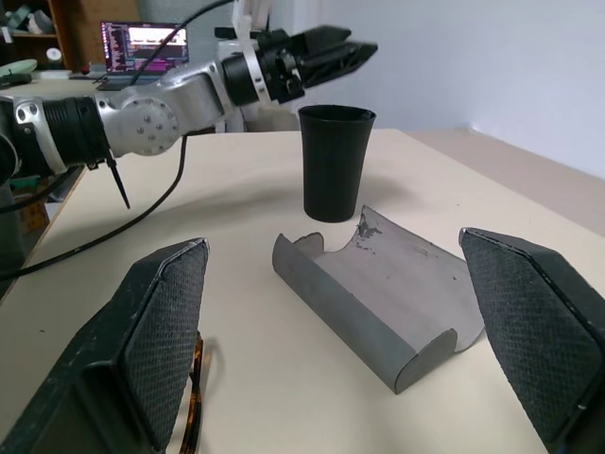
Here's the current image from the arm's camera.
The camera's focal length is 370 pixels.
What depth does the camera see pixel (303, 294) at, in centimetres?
30.2 centimetres

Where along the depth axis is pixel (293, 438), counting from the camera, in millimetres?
202 millimetres

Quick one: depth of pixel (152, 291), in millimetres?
68 millimetres

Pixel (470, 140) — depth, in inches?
30.9 inches

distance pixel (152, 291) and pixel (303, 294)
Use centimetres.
24.1 centimetres

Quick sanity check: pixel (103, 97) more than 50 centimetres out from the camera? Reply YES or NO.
NO

